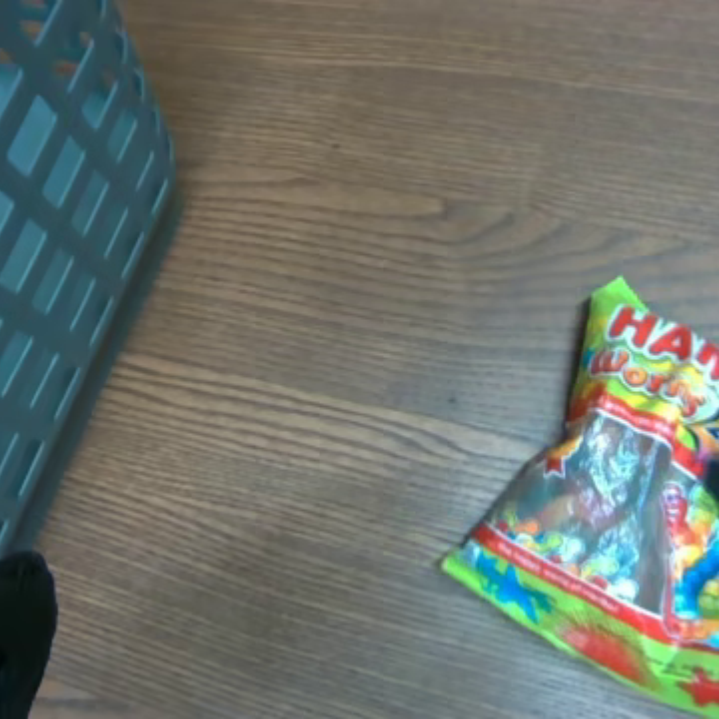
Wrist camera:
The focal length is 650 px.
Question: What advance is still needed to bring the fingertips level with the candy bag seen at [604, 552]?
Answer: ~13.1 cm

Question: How far across, left or right, is the candy bag from the jaws?
Answer: 8.9 cm to the right

